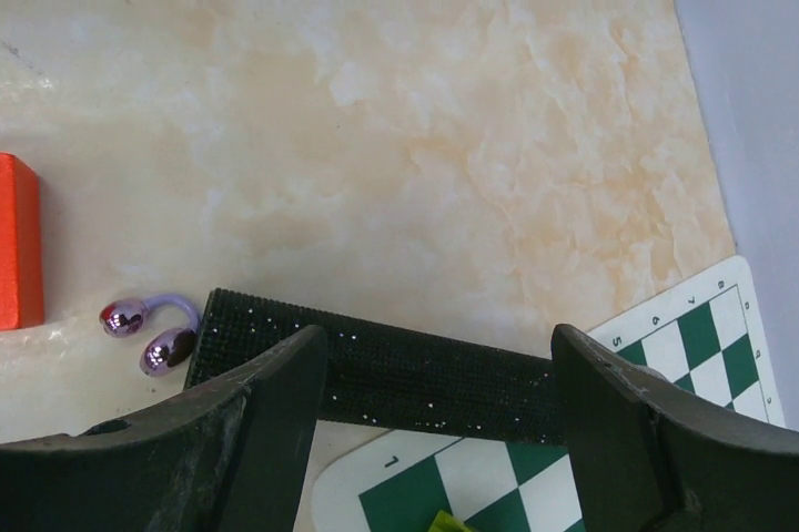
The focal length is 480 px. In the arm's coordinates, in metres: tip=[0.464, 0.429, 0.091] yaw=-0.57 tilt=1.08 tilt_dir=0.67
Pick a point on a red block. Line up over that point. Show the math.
Red block: at (11, 272)
Going straight down, the gripper lands at: (390, 333)
Gap right in the image ≈ -0.111 m
Gap up in the image ≈ 0.017 m
Image right, in the arm's axes = (cos(yaw), sin(yaw)) = (cos(-0.57), sin(-0.57)) = (0.842, -0.540)
Image up, in the arm's axes = (-sin(yaw), cos(yaw)) = (0.540, 0.842)
Move = gap right × image right + gap up × image up = -0.111 × (0.842, -0.540) + 0.017 × (0.540, 0.842) = (-0.084, 0.074) m
Goal = tip + move = (0.464, 0.429) + (-0.084, 0.074) = (0.380, 0.503) m
Length of the move = √((-0.084)² + 0.074²) = 0.112 m
Lined up before moving (within 0.02 m)? 0.112 ≥ 0.02, so no
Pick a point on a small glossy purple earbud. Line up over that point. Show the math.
Small glossy purple earbud: at (123, 316)
Going straight down, the gripper lands at: (390, 333)
Gap right in the image ≈ -0.084 m
Gap up in the image ≈ 0.005 m
Image right, in the arm's axes = (cos(yaw), sin(yaw)) = (cos(-0.57), sin(-0.57)) = (0.842, -0.540)
Image up, in the arm's axes = (-sin(yaw), cos(yaw)) = (0.540, 0.842)
Move = gap right × image right + gap up × image up = -0.084 × (0.842, -0.540) + 0.005 × (0.540, 0.842) = (-0.068, 0.050) m
Goal = tip + move = (0.464, 0.429) + (-0.068, 0.050) = (0.396, 0.479) m
Length of the move = √((-0.068)² + 0.050²) = 0.084 m
Lined up before moving (within 0.02 m)? 0.084 ≥ 0.02, so no
